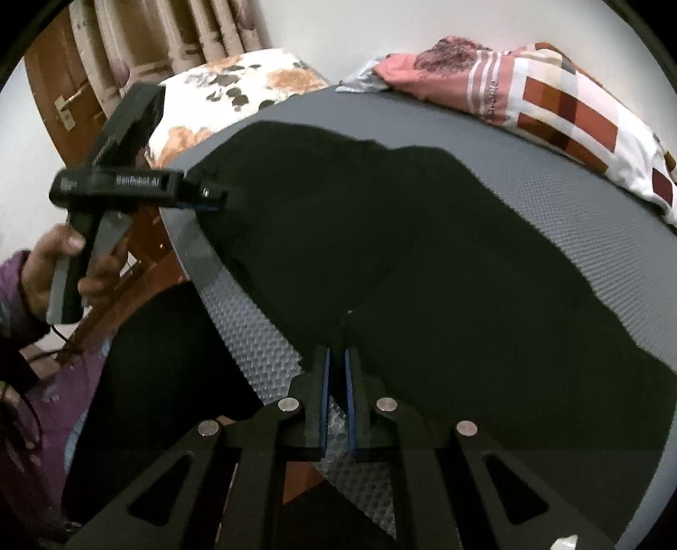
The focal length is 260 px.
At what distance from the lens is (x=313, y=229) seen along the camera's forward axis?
8.22 inches

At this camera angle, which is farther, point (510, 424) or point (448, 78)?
point (448, 78)

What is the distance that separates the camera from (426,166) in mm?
224

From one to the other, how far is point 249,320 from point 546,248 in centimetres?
24.3

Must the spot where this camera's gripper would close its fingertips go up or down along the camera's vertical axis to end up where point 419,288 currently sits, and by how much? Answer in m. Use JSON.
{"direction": "up", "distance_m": 0.035}

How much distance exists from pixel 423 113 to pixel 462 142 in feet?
0.462

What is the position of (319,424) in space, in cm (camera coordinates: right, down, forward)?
(-0.6, 4.3, 7.2)

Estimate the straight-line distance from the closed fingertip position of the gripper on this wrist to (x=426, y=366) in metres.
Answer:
0.048

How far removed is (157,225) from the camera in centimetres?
101.5

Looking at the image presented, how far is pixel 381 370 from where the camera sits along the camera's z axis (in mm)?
137

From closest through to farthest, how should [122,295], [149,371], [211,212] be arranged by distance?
[149,371], [211,212], [122,295]

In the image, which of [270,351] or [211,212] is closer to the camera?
[270,351]

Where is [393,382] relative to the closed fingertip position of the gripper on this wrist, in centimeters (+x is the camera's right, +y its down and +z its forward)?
(2.8, 1.6, 0.3)

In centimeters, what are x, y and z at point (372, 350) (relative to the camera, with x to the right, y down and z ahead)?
(1.9, 3.7, 14.4)

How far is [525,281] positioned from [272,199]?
23.2 centimetres

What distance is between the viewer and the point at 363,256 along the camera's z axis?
18.6 cm

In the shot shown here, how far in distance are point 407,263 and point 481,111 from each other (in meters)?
0.369

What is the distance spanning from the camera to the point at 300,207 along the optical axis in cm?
22.7

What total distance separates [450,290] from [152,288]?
1.375 m

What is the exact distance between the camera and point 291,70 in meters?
0.627

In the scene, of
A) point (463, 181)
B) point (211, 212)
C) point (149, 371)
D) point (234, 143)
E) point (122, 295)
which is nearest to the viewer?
point (149, 371)

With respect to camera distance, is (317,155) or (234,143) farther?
(234,143)

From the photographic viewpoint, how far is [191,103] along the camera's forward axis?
505 millimetres

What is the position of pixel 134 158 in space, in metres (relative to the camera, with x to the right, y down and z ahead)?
(-0.185, -0.116, 0.160)

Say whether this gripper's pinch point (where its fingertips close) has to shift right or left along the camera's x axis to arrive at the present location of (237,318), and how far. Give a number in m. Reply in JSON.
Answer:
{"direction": "left", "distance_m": 0.077}

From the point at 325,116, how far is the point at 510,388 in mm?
515

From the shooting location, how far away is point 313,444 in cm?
6.5
